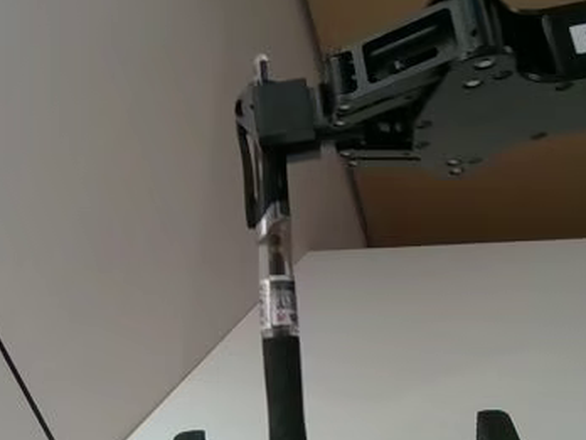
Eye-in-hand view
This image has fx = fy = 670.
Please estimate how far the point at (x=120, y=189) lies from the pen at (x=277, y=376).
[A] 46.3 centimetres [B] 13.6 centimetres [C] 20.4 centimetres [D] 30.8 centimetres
[A]
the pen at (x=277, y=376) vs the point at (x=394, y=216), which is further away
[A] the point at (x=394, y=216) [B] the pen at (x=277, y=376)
[A]
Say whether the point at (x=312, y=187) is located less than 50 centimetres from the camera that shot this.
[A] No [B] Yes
[A]
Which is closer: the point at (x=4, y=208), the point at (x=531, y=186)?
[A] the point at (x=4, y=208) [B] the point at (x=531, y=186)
[A]
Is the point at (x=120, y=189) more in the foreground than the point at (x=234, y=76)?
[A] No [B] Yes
[B]
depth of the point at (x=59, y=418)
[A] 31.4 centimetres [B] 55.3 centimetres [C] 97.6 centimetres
[B]
